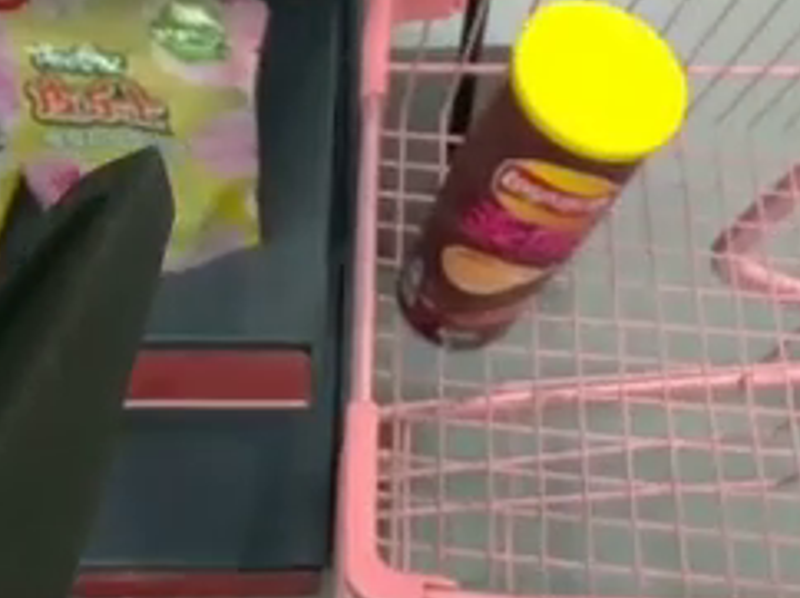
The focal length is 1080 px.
[request] If this photo were rotated 90 degrees clockwise, would the cart @ (x=735, y=540) be above or below the yellow lid @ (x=593, y=64)?
(A) above (B) below
[reply] B
[request] In which direction, left or right, would the cart @ (x=735, y=540) travel across the frame if it were brought toward the middle?
(A) right (B) left
[reply] B
[request] In 'the yellow lid @ (x=593, y=64) is ___ the camera than the cart @ (x=735, y=540)', which phrase, farther from or closer to, would make the sentence wrong?
(A) farther from (B) closer to
[reply] A
[request] The yellow lid @ (x=593, y=64) gets reached by a sideways scan starting at the image centre if the scan goes which way, left or right?
(A) right (B) left
[reply] A
